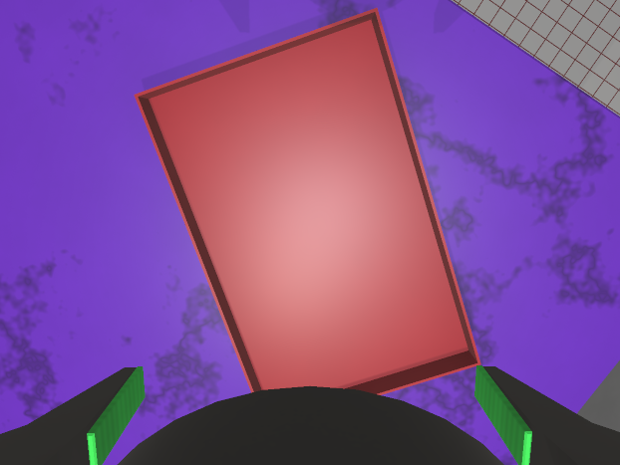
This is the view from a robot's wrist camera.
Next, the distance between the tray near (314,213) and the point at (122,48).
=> It's about 181 millimeters.
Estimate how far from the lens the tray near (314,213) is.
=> Roughly 370 millimeters from the viewpoint.
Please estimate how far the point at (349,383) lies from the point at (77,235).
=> Looks like 242 millimeters.
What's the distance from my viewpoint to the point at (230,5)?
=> Estimated at 345 millimeters.
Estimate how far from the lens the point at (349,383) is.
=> It's about 397 millimeters away.
